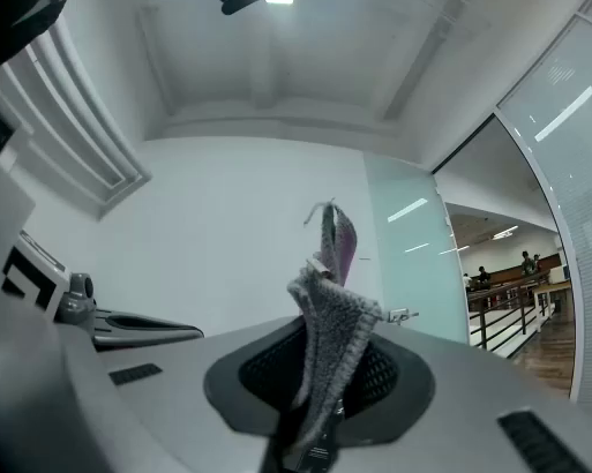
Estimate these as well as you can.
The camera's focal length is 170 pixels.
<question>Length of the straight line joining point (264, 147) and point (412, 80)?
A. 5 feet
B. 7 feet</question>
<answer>B.</answer>
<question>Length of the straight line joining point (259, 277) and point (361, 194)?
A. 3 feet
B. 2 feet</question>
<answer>A.</answer>
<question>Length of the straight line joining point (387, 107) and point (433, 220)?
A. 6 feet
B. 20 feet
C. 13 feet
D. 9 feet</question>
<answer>A.</answer>
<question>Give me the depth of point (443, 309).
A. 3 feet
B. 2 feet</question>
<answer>A.</answer>
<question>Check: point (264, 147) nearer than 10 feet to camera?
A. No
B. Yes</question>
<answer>B.</answer>
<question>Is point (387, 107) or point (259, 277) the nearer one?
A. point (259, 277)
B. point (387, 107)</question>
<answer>A.</answer>
